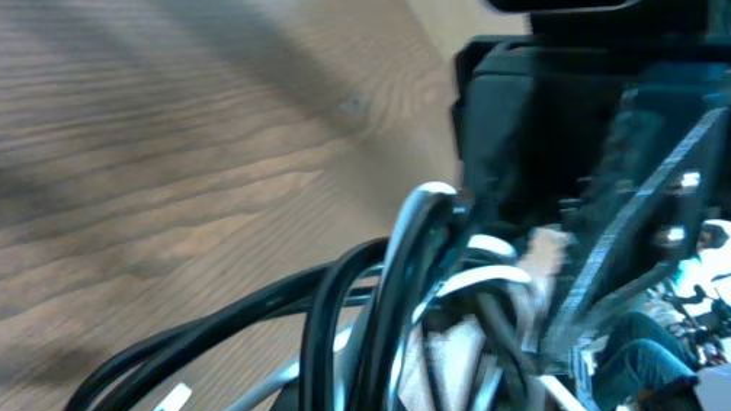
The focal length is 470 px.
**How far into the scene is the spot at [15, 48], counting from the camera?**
23.1 centimetres

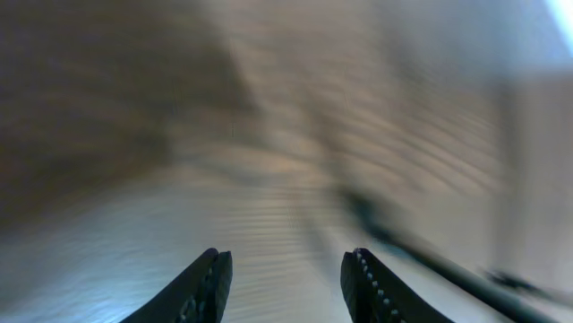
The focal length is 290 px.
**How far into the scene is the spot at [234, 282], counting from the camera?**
15.4 centimetres

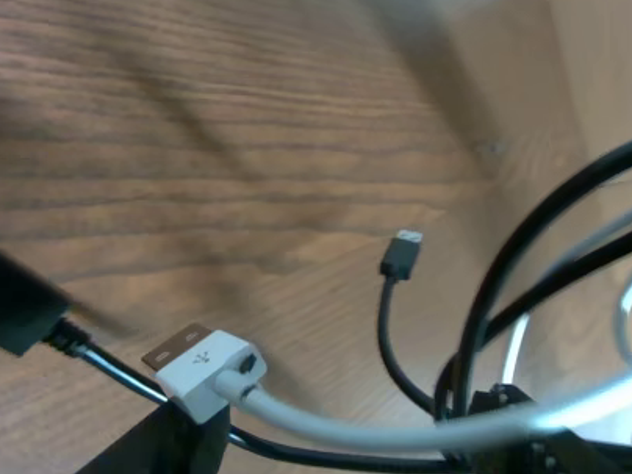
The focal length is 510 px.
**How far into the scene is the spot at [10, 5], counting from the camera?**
17.3 centimetres

